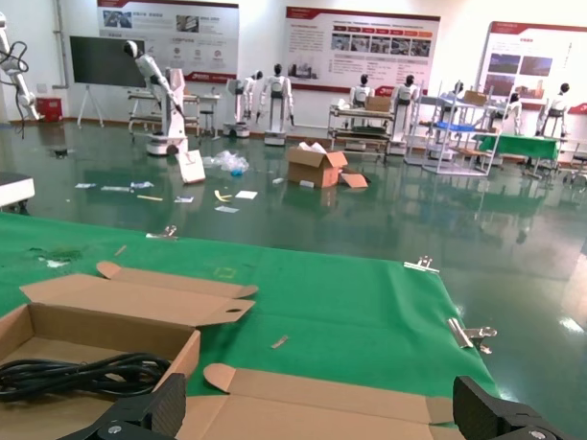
Could you estimate how much farther pixel (x=519, y=38) is from the camera than the lid seen at (x=372, y=403) in cm?
Approx. 546 centimetres.
Is pixel (x=66, y=359) less than 74 centimetres out from the lens? Reply YES or NO.
YES.
How far is the lid seen at (x=372, y=403) away from pixel (x=519, y=38) in cm?
Approx. 718 centimetres.
How far off is pixel (x=486, y=150) from whoever took this picture in cm?
Approx. 590 centimetres.
which one closer to camera, pixel (x=178, y=34) or pixel (x=93, y=271)?
Pixel (x=93, y=271).
How far away from the viewer does pixel (x=170, y=55) sit in cm?
Approx. 681 centimetres.
what depth is pixel (x=159, y=119) at
(in cm)
Approx. 661 centimetres.
